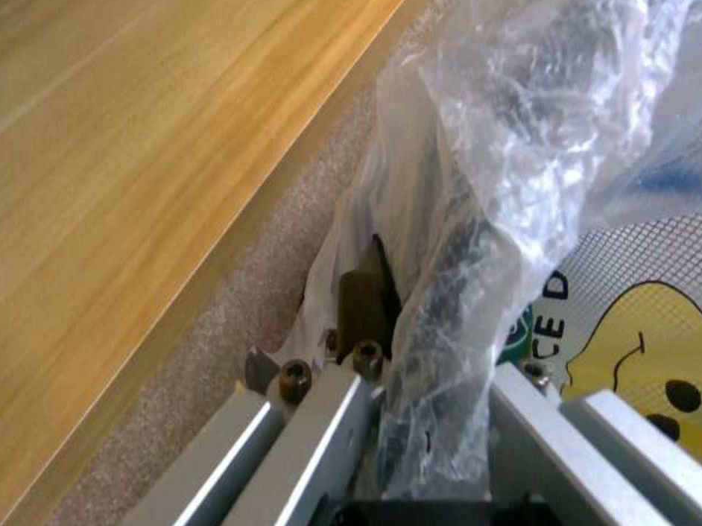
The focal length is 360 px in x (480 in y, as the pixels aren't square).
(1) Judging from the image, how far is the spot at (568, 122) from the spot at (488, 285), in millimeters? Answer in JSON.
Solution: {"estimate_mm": 40}
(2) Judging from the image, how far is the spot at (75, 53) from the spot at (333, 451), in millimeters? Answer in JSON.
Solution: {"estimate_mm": 276}
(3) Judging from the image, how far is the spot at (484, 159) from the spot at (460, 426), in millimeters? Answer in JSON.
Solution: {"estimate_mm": 51}
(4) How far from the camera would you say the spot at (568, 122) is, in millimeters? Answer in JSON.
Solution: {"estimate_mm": 95}
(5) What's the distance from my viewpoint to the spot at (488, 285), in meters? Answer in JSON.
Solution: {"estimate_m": 0.088}
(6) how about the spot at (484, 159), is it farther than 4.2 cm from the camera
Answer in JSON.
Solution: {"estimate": true}
